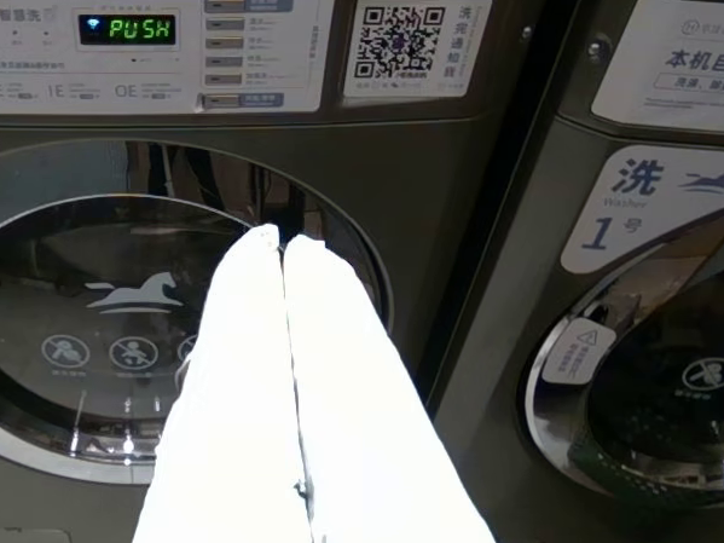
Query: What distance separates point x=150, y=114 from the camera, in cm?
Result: 61.3
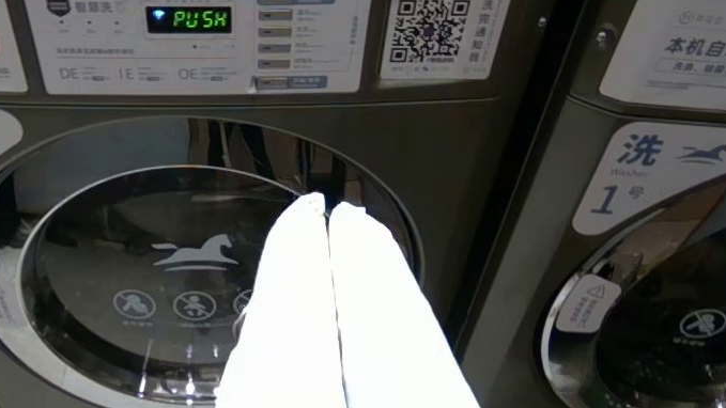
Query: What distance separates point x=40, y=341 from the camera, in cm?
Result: 82.8
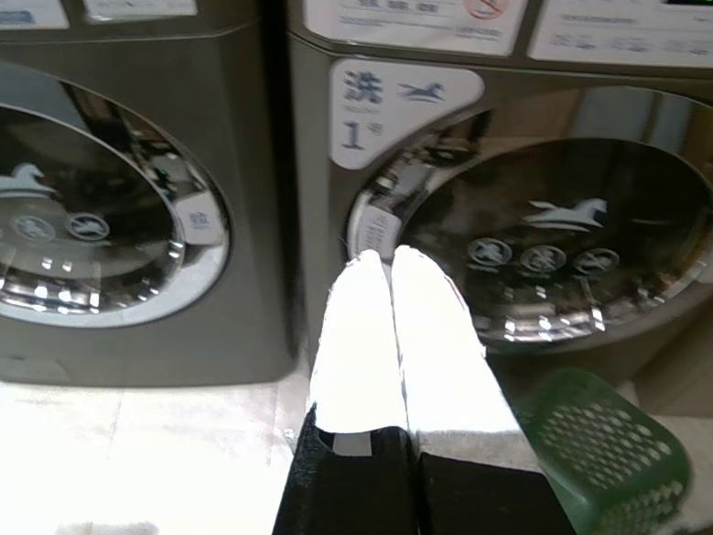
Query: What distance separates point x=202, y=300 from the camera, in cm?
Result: 97.0
